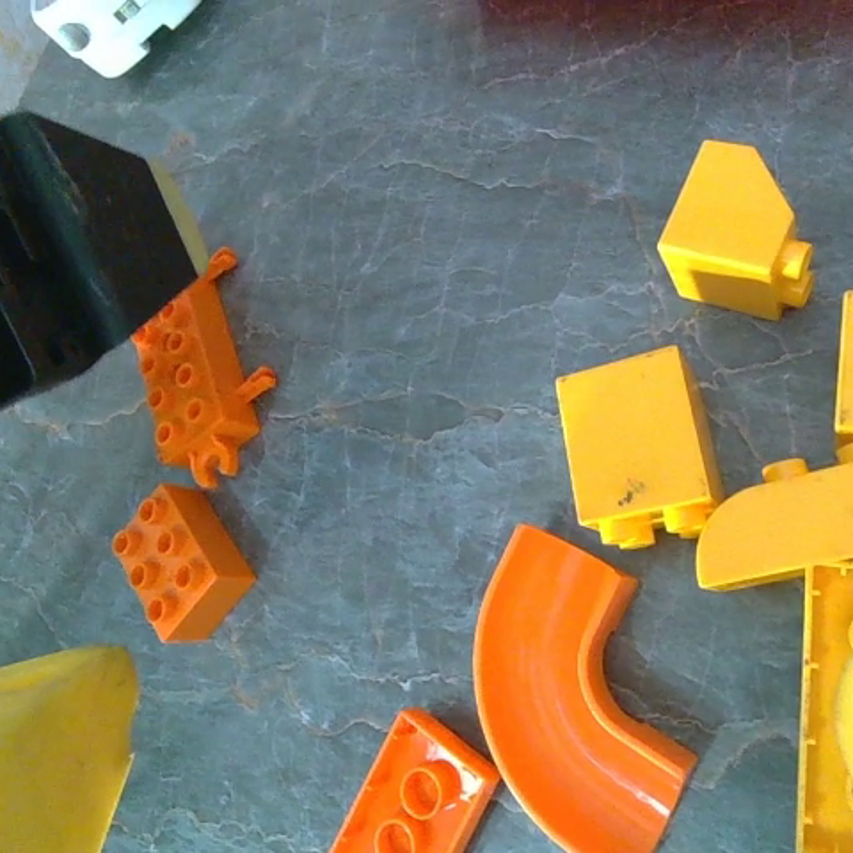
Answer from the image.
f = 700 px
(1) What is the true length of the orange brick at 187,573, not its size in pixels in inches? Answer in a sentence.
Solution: I make the orange brick at 187,573 about 2.0 inches.
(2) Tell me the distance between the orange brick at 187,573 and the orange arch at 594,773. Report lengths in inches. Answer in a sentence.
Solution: It's about 5.9 inches.
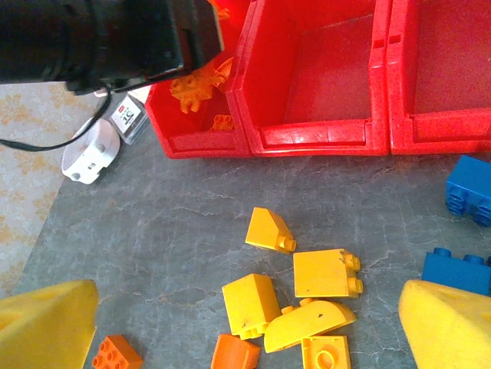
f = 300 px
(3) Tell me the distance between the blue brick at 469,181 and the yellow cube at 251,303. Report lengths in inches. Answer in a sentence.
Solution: It's about 6.7 inches.
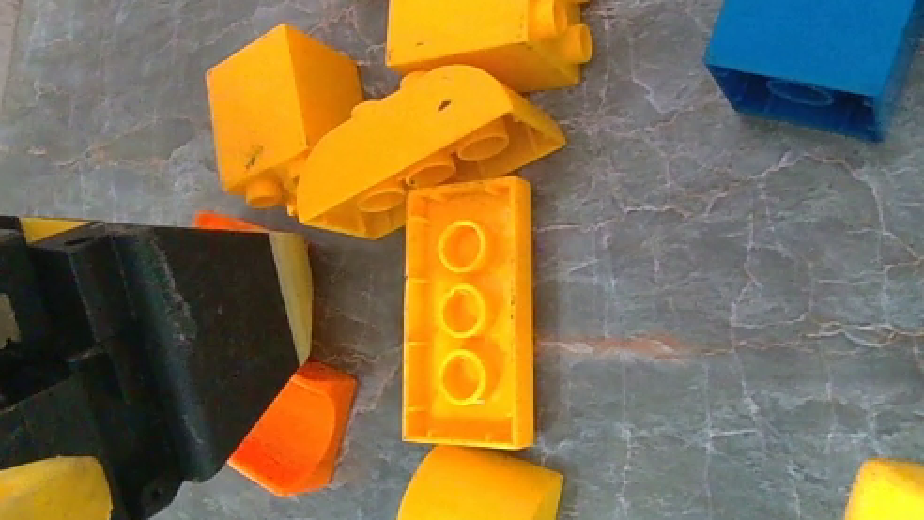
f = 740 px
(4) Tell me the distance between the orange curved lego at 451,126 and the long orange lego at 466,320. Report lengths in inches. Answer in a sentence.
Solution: It's about 1.9 inches.
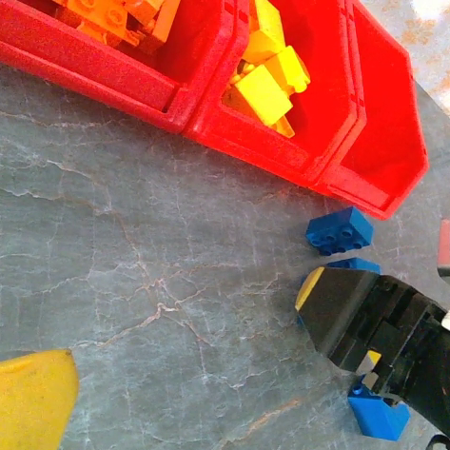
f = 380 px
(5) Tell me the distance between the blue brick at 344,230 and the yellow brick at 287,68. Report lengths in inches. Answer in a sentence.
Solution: It's about 5.3 inches.
